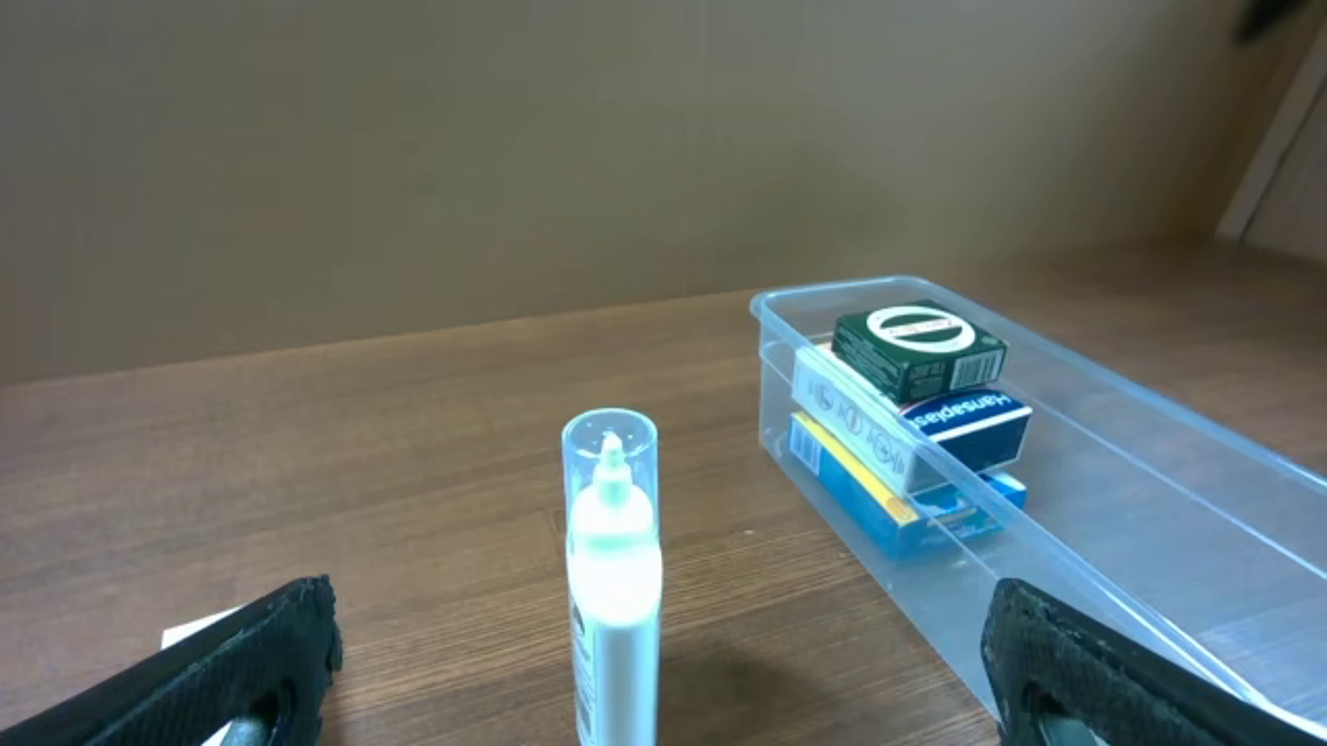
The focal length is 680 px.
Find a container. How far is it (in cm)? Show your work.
Location: (1168, 529)
Edge pixels: (957, 673), (1110, 372)
Apparent span = √((1110 - 957)² + (673 - 372)²) = 338 px
Real span ≈ 16.3 cm
Distance = focal length × real span / apparent span = 680 × 16.3 / 338 = 32.8 cm
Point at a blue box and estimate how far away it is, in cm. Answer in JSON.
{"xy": [892, 517], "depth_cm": 31.5}
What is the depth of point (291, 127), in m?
0.490
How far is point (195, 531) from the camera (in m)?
0.367
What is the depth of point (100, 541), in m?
0.358
